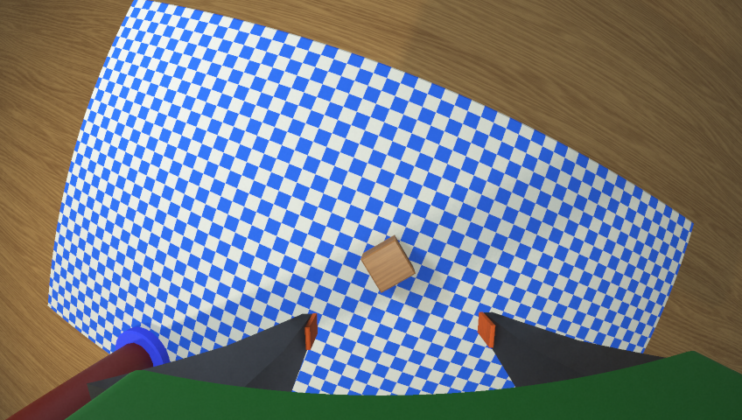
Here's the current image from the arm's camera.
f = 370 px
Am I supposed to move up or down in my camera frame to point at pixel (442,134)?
Up
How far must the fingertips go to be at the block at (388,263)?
214 millimeters
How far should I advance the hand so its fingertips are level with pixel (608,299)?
250 millimeters
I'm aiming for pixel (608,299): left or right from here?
Right
